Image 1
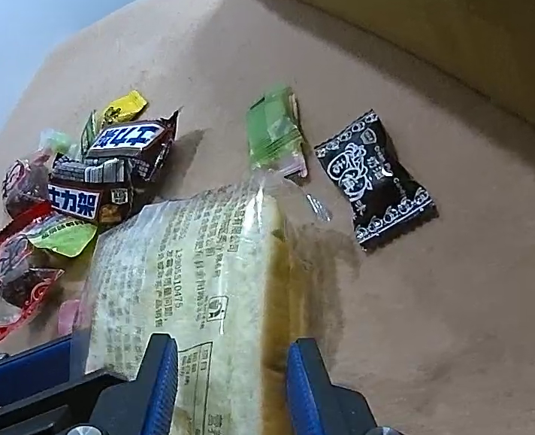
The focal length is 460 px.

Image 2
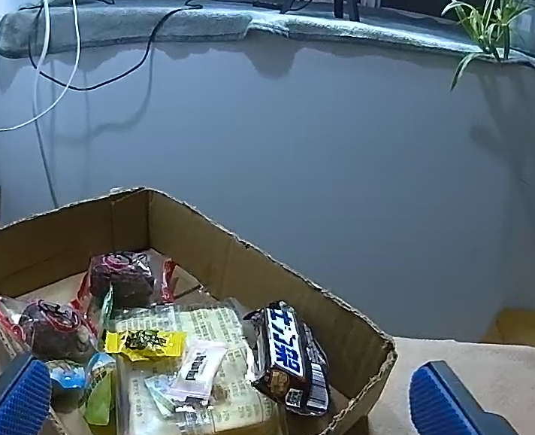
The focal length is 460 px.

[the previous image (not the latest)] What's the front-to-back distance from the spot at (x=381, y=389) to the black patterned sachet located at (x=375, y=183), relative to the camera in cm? 2.7cm.
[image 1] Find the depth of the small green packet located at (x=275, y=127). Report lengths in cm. 19.6cm.
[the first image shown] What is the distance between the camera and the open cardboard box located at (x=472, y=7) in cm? 10.7cm.
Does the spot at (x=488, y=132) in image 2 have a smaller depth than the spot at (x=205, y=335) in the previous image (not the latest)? No.
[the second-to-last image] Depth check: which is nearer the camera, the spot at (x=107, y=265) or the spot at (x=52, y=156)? The spot at (x=107, y=265).
